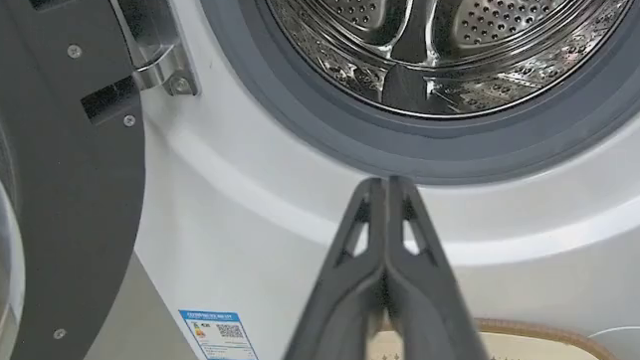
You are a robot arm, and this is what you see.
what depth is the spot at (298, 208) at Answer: 47.8 cm.
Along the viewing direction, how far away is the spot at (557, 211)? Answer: 40.8 cm.
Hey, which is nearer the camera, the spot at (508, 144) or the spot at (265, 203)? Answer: The spot at (508, 144).
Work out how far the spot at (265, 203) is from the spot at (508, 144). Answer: 22.9 cm.
